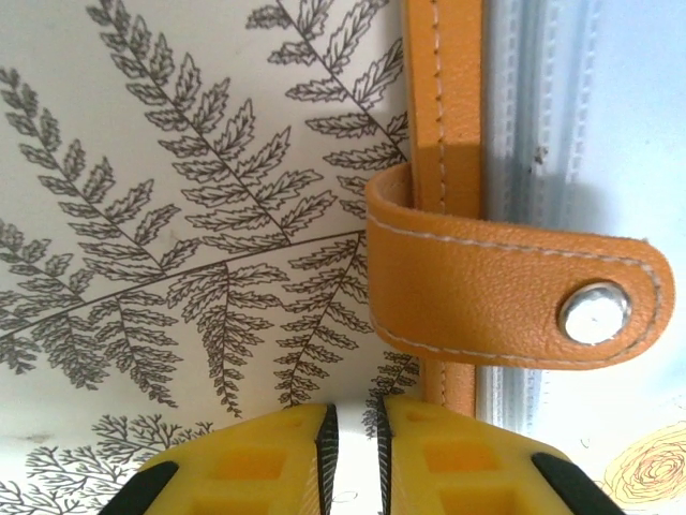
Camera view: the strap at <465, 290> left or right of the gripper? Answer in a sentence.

Aligning the TCP with the strap at <465, 290> requires a shift to the right.

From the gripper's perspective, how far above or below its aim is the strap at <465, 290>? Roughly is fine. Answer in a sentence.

In the gripper's frame, the strap at <465, 290> sits relative to its pointing line, up or down, at 4 cm up.

